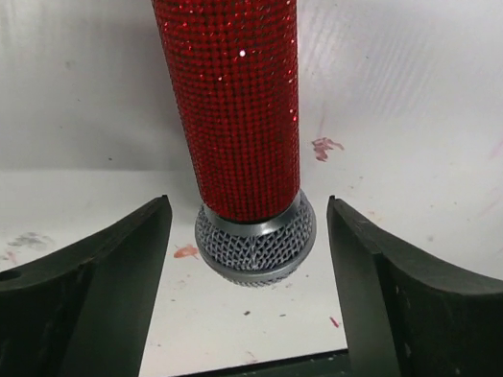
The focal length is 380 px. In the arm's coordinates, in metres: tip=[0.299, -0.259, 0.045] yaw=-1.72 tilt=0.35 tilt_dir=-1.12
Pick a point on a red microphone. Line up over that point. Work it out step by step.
Red microphone: pixel (234, 69)
Spot straight below the gripper: (248, 207)
Offset right in the picture: about -0.005 m
Offset up in the picture: about 0.064 m
Picture right, in the arm's axes = (cos(yaw), sin(yaw)) = (cos(-1.72), sin(-1.72)) = (-0.149, -0.989)
Picture up, in the arm's axes = (-sin(yaw), cos(yaw)) = (0.989, -0.149)
Move = offset right * picture right + offset up * picture up = -0.005 * (-0.149, -0.989) + 0.064 * (0.989, -0.149) = (0.064, -0.005) m
Goal = tip + move = (0.299, -0.259) + (0.064, -0.005) = (0.363, -0.264) m
Length of the move = sqrt(0.064^2 + (-0.005)^2) = 0.064 m
Lined up to begin with (within 0.02 m)? 0.064 >= 0.02, so no
